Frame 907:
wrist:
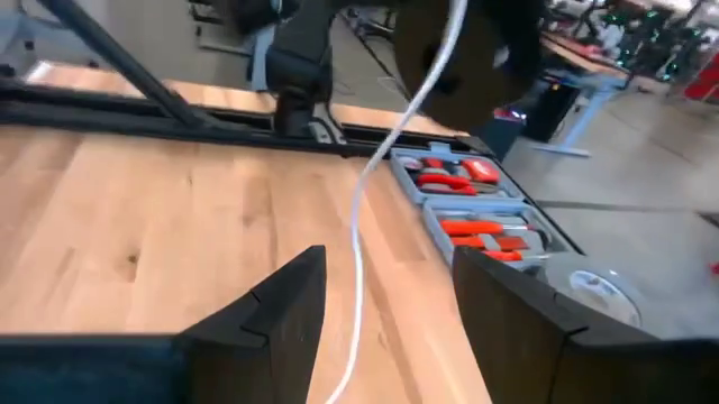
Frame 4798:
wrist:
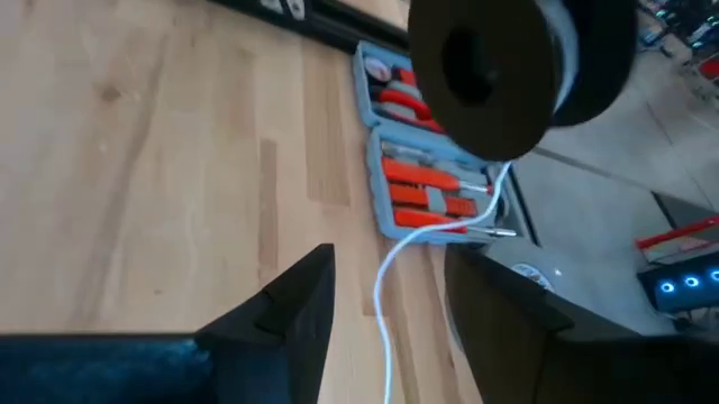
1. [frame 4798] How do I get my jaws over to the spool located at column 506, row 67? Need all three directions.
Right by 1.3 inches, up by 2.1 inches, forward by 0.6 inches
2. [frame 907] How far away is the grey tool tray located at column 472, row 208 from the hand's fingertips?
17.4 inches
